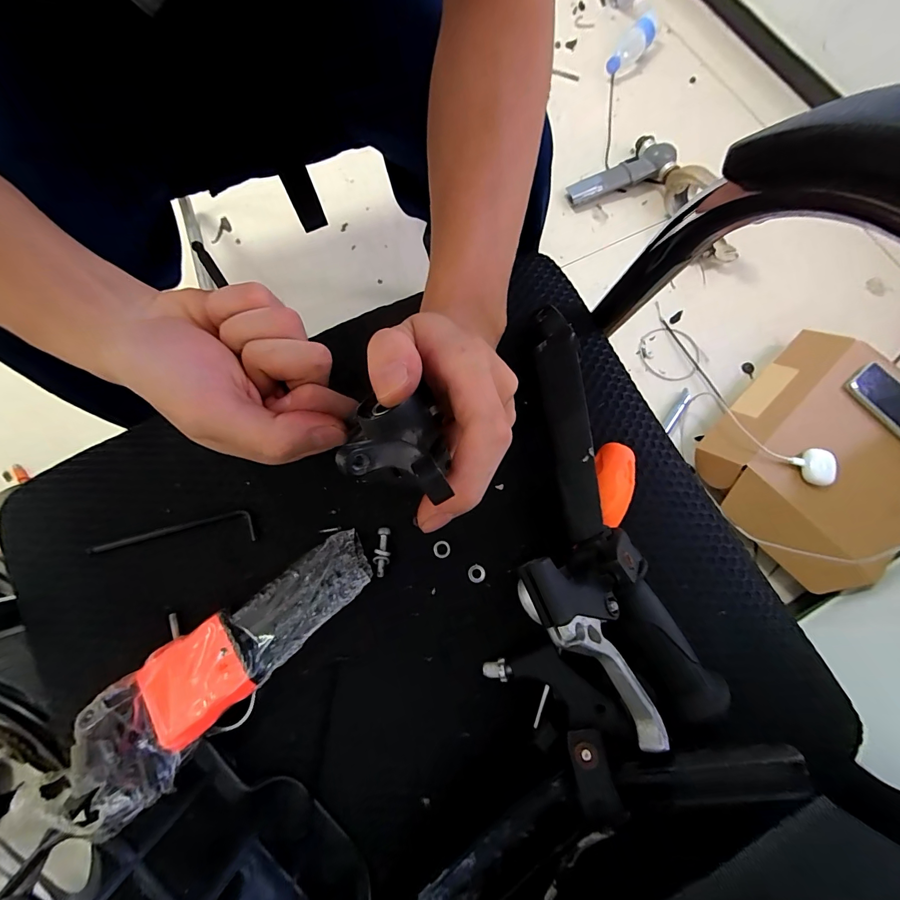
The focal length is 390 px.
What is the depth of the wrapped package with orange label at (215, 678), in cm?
22.8
